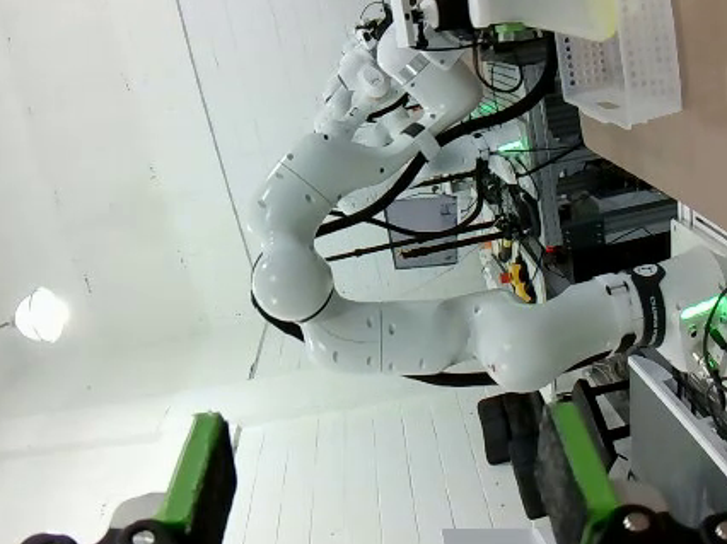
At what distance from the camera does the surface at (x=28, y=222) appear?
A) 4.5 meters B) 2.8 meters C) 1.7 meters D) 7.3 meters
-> A
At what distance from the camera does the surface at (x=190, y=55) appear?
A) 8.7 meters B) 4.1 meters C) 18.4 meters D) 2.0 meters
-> B
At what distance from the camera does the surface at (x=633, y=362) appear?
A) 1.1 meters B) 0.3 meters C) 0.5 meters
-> A
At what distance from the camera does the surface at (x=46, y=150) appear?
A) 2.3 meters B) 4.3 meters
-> B
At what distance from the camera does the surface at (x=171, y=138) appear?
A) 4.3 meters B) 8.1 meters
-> A
